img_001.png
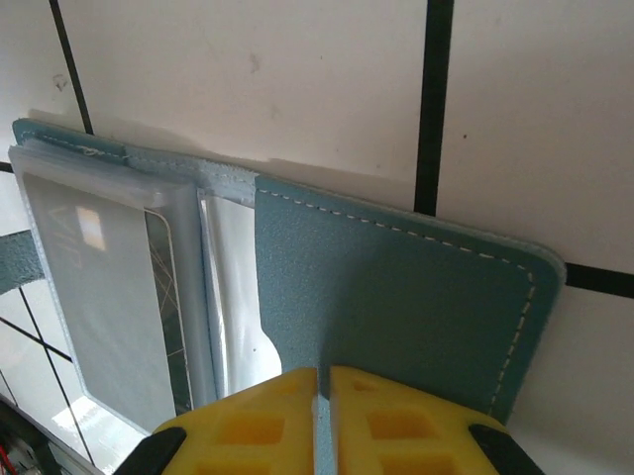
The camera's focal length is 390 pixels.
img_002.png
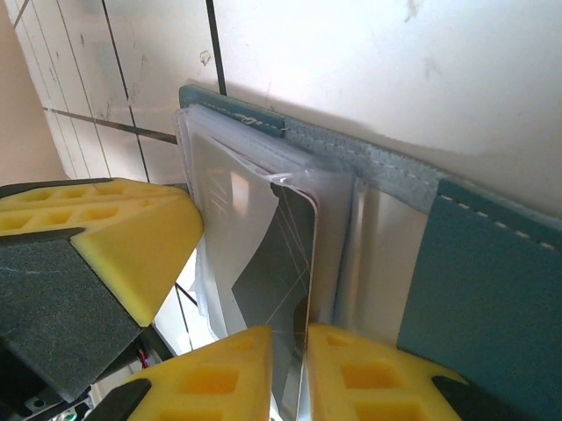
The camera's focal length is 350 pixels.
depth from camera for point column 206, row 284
Roughly 14.7 cm.

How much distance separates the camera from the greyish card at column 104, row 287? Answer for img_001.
Roughly 11.1 cm.

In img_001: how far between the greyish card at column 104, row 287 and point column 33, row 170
Roughly 3.7 cm.

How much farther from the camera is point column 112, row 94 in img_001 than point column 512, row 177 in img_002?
5.0 cm.

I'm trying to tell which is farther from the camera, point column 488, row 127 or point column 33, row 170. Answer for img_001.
Point column 33, row 170.

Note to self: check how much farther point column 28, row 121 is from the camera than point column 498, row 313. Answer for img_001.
Roughly 5.9 cm.

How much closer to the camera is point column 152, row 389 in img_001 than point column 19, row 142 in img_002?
41.2 cm.

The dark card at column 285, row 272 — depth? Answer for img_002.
Roughly 8.9 cm.

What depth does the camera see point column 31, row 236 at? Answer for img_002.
Roughly 9.0 cm.

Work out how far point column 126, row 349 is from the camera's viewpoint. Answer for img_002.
Roughly 37.2 cm.

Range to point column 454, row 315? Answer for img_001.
Roughly 7.1 cm.

